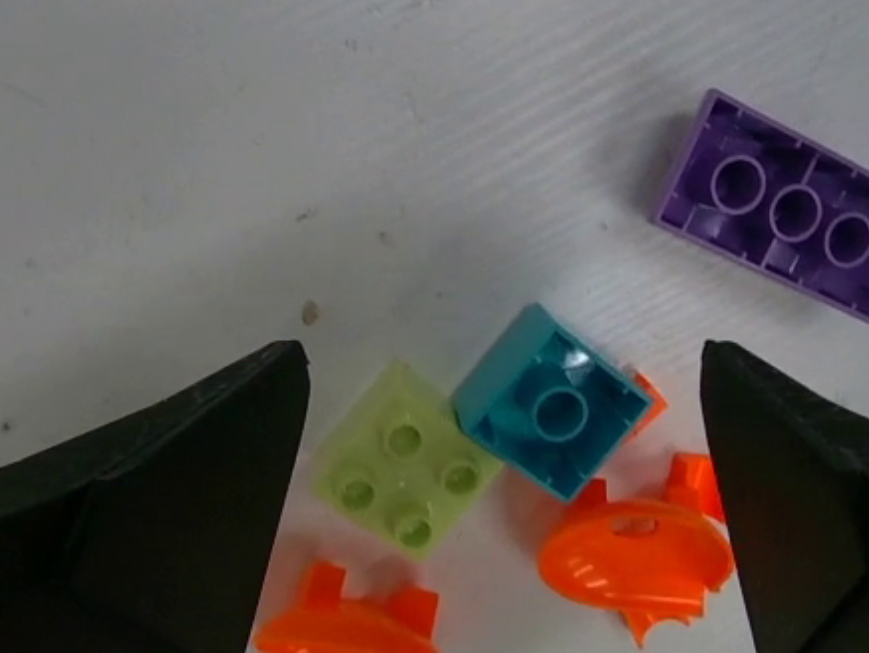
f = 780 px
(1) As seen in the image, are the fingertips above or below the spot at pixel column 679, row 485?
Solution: Above.
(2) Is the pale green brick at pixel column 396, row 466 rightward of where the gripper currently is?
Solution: No.
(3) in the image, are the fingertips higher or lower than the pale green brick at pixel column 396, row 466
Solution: Higher.
